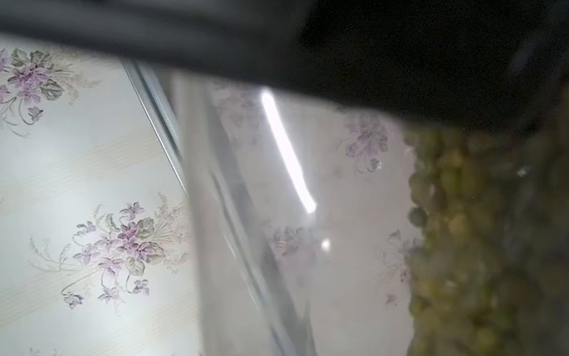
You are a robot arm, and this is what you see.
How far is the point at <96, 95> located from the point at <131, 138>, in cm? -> Looks like 6.7 centimeters.
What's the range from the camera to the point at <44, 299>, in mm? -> About 584 millimeters.
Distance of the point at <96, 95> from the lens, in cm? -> Maybe 61.6 centimeters.
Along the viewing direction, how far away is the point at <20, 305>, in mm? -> Around 582 millimeters.
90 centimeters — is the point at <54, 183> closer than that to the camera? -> yes
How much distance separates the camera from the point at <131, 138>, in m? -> Depth: 0.613 meters.
